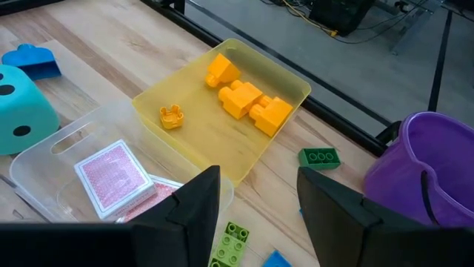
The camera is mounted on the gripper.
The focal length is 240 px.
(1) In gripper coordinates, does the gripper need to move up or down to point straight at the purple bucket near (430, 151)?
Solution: Move down.
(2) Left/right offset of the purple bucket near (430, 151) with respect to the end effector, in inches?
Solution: 12 in right.
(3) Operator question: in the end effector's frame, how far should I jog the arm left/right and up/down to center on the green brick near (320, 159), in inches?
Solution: Move 5 in right and 5 in down.
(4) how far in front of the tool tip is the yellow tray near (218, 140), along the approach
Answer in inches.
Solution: Approx. 11 in.
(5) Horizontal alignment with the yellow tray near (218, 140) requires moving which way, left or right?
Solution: Pretty sure it's left.
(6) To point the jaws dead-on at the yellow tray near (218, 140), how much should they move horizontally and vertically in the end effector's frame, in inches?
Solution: You'd move 2 in left and 4 in down.
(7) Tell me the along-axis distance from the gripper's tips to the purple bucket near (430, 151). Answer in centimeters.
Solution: 26 cm in the pointing direction.
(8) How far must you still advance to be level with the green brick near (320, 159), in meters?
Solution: It's 0.26 m.
